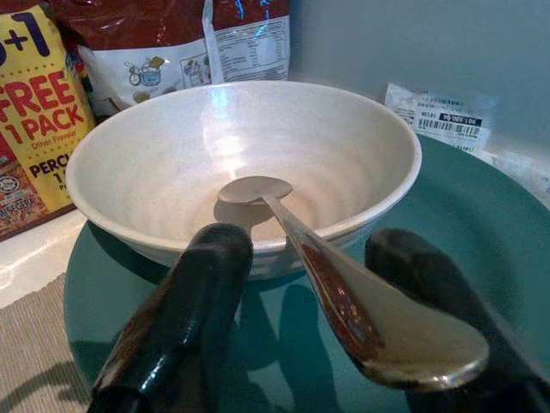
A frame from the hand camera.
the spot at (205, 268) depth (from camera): 7.4 cm
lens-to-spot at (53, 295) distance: 18.3 cm
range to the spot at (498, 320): 6.3 cm
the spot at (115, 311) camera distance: 14.6 cm
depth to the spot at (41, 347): 16.0 cm
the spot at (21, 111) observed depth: 19.7 cm
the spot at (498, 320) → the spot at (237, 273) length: 5.3 cm
